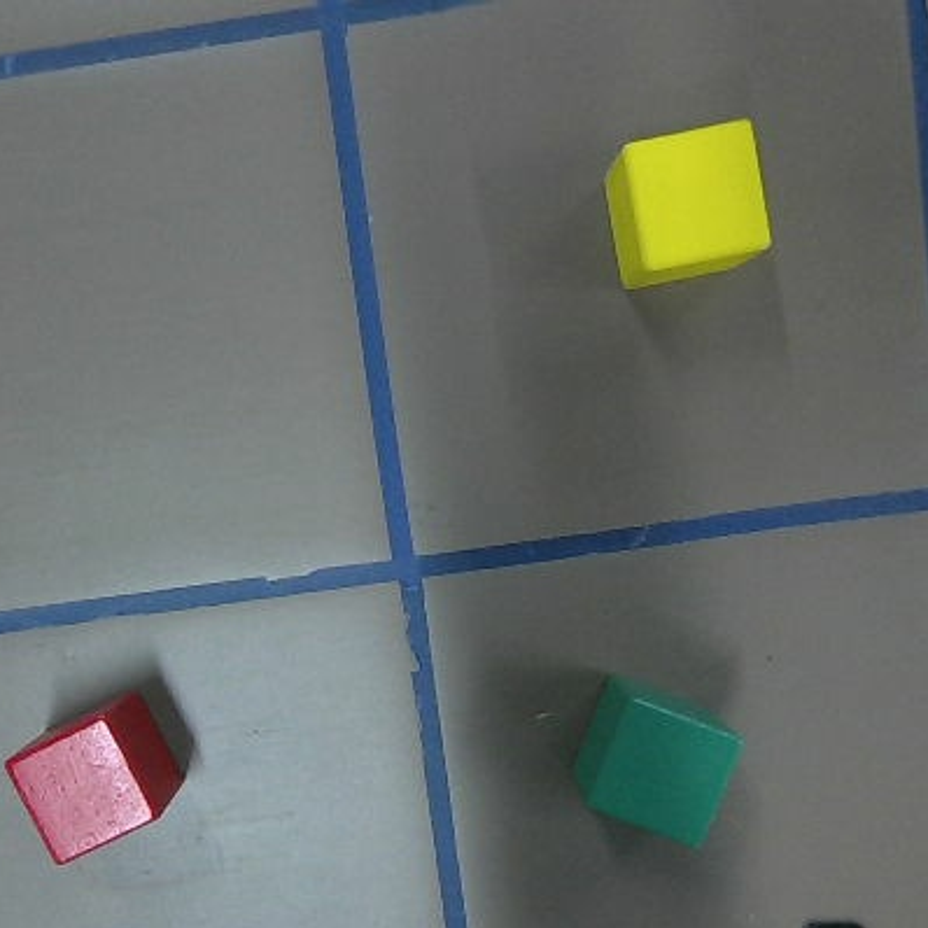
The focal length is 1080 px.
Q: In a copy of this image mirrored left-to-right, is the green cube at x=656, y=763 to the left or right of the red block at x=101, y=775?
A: left
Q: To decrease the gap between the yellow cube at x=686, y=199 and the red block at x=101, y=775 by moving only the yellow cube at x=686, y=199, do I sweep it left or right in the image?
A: left
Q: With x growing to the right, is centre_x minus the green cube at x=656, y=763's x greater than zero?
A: no
